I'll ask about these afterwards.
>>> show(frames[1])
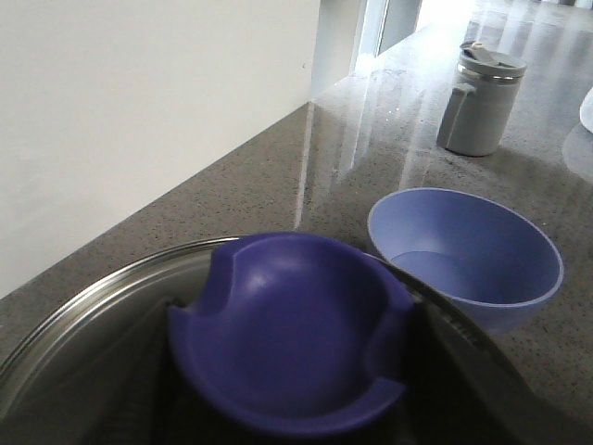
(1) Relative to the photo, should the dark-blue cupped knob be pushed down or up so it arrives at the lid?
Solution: up
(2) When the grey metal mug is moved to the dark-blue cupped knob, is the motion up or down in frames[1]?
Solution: down
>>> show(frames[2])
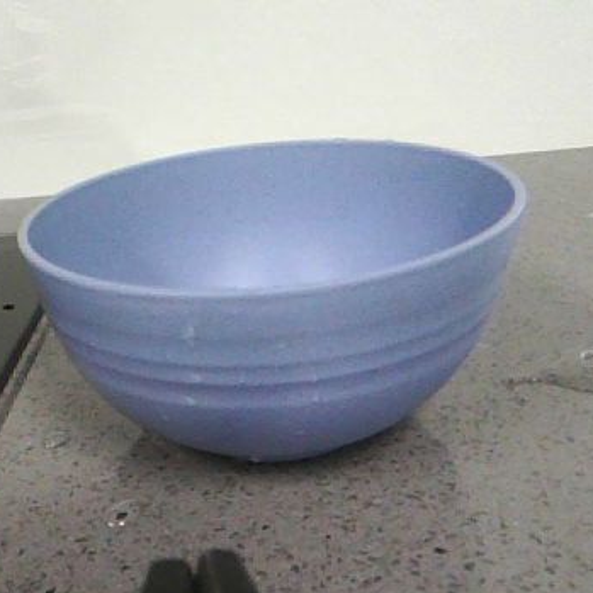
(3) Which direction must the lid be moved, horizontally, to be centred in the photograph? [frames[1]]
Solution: left
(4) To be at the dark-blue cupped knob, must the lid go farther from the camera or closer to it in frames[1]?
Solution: closer
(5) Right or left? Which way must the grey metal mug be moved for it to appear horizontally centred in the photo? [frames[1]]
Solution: left
